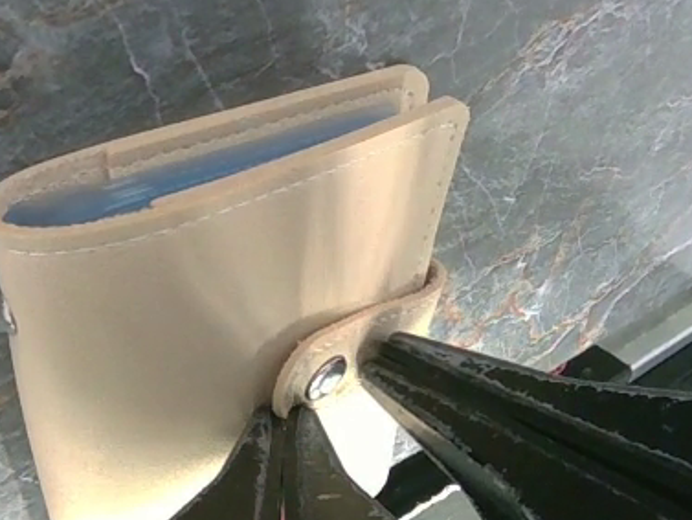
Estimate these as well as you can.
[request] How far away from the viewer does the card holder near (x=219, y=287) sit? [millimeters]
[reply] about 115 mm
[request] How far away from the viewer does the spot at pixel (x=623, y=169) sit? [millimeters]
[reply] about 209 mm
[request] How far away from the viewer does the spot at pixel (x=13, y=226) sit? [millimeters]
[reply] about 92 mm
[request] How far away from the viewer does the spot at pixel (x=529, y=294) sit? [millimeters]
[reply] about 217 mm
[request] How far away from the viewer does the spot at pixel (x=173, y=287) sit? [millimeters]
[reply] about 109 mm
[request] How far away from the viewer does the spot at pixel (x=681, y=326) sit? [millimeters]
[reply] about 312 mm
